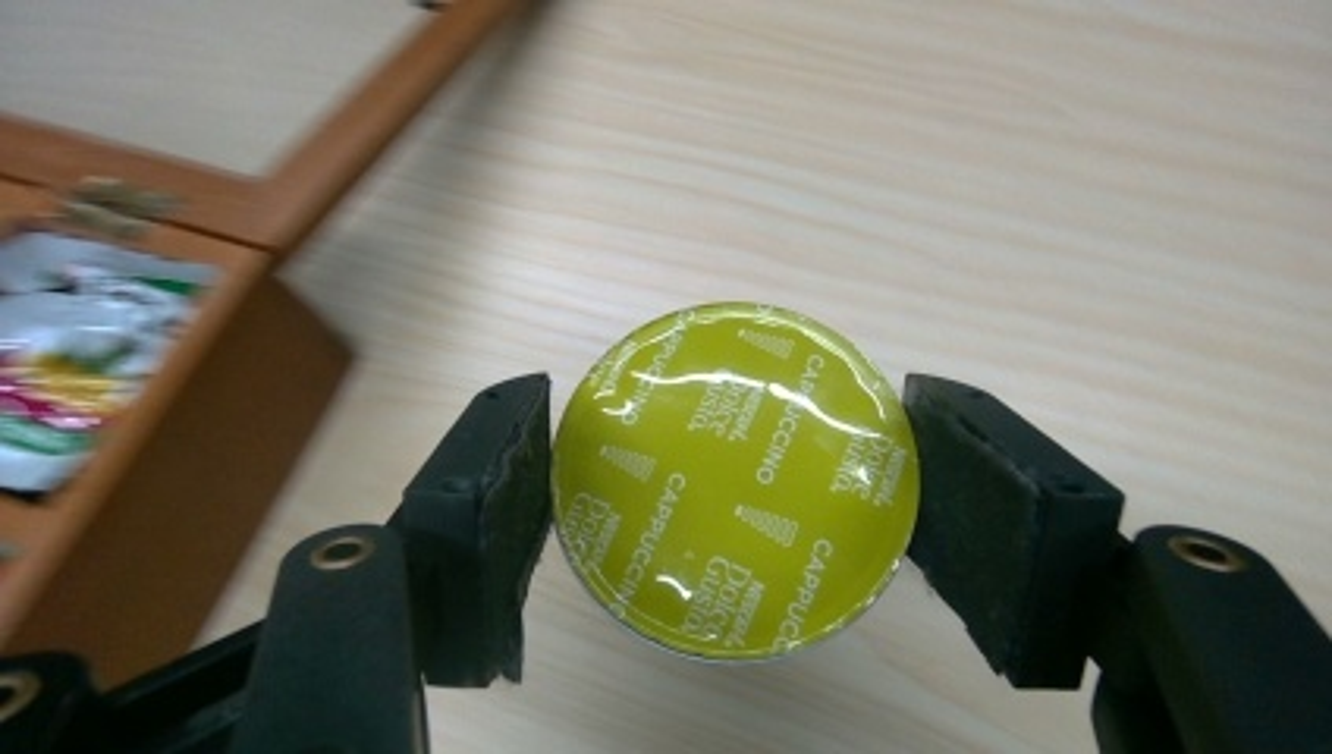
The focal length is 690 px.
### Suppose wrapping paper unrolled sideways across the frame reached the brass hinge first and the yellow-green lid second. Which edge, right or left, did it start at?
left

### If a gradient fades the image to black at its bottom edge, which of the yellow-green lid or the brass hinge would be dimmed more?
the yellow-green lid

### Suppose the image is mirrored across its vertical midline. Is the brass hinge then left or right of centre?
right

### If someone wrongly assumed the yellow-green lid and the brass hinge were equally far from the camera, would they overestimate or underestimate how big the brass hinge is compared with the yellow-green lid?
underestimate

